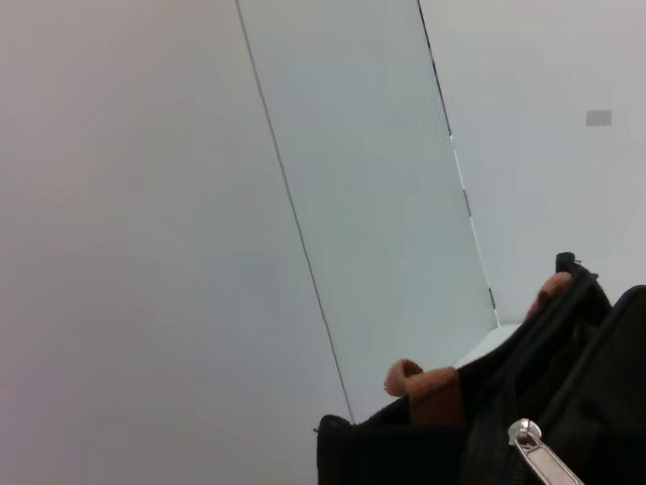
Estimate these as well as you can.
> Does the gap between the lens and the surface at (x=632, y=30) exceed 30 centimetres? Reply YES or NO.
YES.
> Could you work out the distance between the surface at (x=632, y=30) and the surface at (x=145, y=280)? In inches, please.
Roughly 26.7 inches in a straight line.
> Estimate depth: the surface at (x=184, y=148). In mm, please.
Depth: 531 millimetres.
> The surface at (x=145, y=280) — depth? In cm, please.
48.2 centimetres from the camera.
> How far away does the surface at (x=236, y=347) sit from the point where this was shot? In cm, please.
54.1 centimetres.
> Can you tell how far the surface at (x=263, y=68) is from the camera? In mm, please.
About 628 millimetres.
